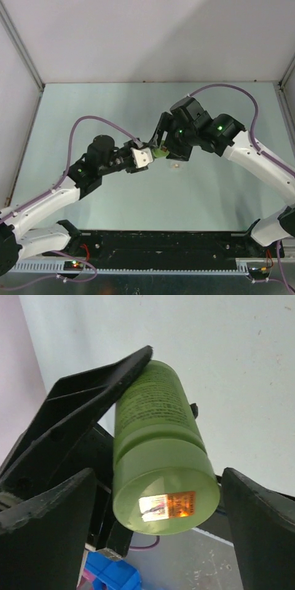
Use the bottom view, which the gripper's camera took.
Q1. lateral delta fingertips to the cap at <192, 479>
[inches] Return JSON. Use signs: + is right.
A1. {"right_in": 0.6}

